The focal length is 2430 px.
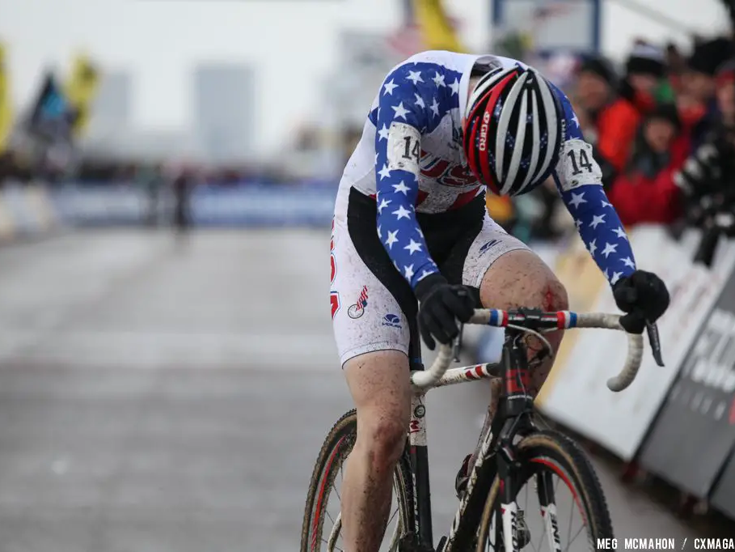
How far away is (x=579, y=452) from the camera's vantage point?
6378 millimetres

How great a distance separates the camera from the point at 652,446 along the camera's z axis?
1323 centimetres

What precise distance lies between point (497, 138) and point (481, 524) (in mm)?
1202

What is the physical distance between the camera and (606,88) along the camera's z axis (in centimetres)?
1984

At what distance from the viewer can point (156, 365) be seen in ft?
73.3

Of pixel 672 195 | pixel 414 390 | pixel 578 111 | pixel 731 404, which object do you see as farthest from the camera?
pixel 578 111

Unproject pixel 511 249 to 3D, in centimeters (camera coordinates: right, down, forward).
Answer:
(49, -9, 821)

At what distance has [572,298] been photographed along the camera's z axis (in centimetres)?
1836

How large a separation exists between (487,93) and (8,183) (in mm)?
63878

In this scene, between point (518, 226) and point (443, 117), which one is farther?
point (518, 226)

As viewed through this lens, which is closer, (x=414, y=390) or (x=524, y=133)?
(x=524, y=133)

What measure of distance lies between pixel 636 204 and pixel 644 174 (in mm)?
514

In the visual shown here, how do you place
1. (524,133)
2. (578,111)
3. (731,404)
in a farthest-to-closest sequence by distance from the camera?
(578,111), (731,404), (524,133)

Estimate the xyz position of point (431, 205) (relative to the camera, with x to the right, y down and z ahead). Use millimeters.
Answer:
(225, -247, 8570)

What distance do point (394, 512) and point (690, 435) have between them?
4.31 meters

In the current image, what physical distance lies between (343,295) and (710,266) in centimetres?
587

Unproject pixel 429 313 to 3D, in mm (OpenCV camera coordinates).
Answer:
(167, 101, 6531)

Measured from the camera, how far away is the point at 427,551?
26.0 ft

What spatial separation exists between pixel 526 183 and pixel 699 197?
8.08 m

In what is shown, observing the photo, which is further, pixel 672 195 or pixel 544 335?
pixel 672 195

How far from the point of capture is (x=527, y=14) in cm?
3265

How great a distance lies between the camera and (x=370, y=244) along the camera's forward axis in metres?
8.39

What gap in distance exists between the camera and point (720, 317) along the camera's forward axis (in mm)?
13022
